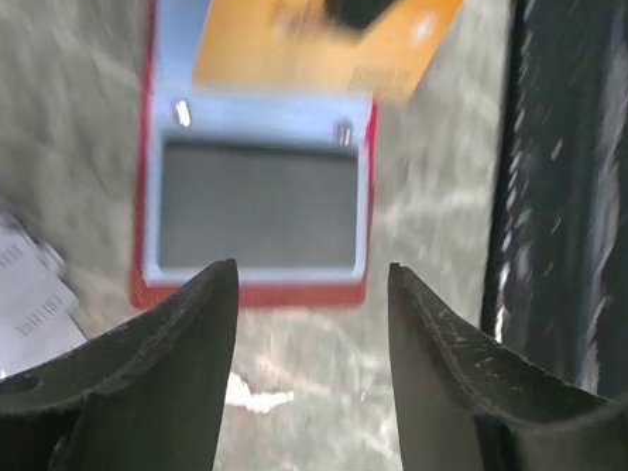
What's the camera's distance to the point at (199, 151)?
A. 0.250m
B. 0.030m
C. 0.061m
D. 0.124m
A. 0.250m
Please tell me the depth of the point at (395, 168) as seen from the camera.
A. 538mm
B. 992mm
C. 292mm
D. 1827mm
C. 292mm
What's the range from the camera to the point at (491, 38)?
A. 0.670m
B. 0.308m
B. 0.308m
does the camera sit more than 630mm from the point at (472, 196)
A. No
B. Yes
A. No
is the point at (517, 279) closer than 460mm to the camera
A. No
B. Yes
B. Yes
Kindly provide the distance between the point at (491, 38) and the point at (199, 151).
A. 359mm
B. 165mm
B. 165mm
